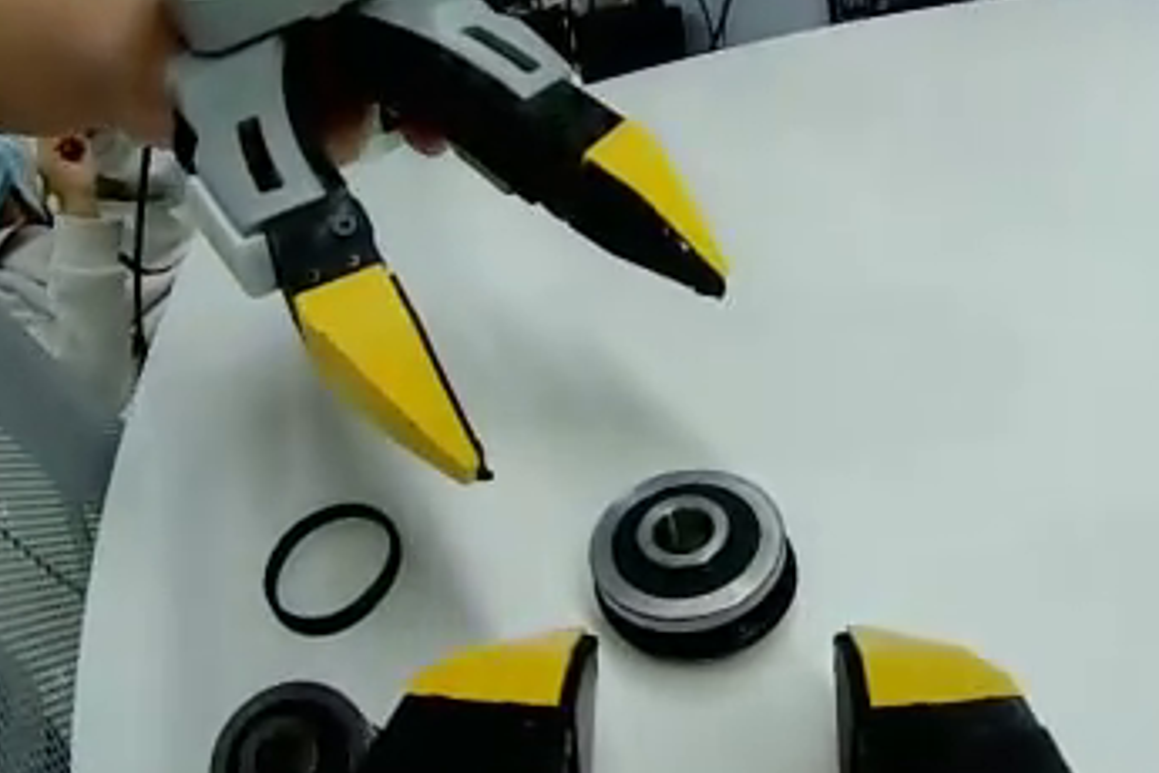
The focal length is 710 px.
How wide should I open the fingers to get around the wheel? 41 mm.
camera to the wheel distance pls 134 mm.
